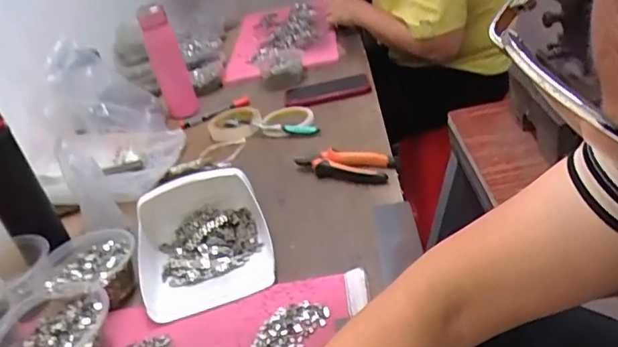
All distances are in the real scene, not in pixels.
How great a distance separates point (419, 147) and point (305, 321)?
94.5 centimetres

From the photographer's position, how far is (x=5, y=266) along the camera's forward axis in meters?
0.705

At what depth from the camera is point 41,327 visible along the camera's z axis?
21.79 inches

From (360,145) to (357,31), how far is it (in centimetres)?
58.1

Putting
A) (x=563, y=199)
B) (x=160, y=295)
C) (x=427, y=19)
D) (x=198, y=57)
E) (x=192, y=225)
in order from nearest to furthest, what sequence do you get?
(x=563, y=199) → (x=160, y=295) → (x=192, y=225) → (x=427, y=19) → (x=198, y=57)

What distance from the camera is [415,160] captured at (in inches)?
55.08

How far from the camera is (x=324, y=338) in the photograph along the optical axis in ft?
1.664

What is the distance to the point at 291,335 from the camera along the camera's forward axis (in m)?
0.514

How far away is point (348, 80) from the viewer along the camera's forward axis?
1074mm

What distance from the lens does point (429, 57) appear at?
1194mm

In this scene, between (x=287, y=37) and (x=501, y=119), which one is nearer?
(x=501, y=119)

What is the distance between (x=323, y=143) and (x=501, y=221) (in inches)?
20.59

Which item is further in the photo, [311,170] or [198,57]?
[198,57]

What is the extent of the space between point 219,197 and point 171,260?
0.110 m

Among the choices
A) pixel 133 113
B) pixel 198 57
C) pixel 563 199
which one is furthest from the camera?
pixel 198 57

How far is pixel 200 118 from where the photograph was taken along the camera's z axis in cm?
108.2

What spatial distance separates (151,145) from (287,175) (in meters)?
0.289

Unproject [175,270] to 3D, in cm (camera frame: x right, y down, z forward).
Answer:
(-15.6, 11.4, 62.5)

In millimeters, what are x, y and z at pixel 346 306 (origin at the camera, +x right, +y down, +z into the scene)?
(37, 133, 533)

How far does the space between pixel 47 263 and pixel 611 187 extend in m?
0.607

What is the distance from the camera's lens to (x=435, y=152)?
1422 millimetres

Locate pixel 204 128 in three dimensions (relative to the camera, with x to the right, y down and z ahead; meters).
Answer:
(-0.203, -0.088, 1.031)

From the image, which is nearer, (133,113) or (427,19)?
(133,113)
